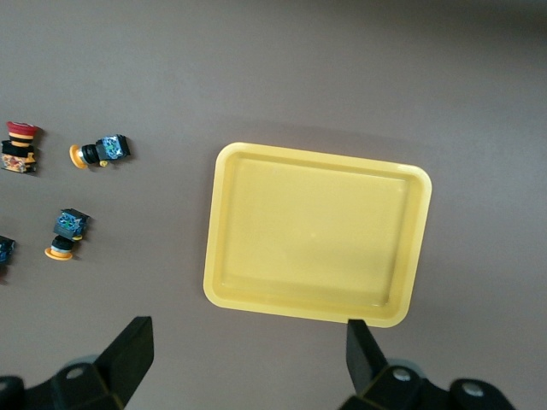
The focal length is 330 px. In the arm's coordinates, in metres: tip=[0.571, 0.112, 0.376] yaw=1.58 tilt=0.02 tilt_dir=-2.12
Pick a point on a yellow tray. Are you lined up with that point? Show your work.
Yellow tray: at (315, 230)
Going straight down, the gripper lands at: (271, 219)
Error right in the picture ≈ 0.072 m
Error up in the picture ≈ -0.020 m
Picture right, in the arm's axes = (cos(yaw), sin(yaw)) = (cos(1.58), sin(1.58)) = (-0.009, 1.000)
Picture up, in the arm's axes = (-sin(yaw), cos(yaw)) = (-1.000, -0.009)
Move = error right * picture right + error up * picture up = 0.072 * (-0.009, 1.000) + (-0.020) * (-1.000, -0.009) = (0.019, 0.072) m
New position = tip + move = (0.571, 0.112) + (0.019, 0.072) = (0.590, 0.184) m
Length of the move = sqrt(0.019^2 + 0.072^2) = 0.074 m
Lined up (within 0.02 m)? 0.074 >= 0.02, so no
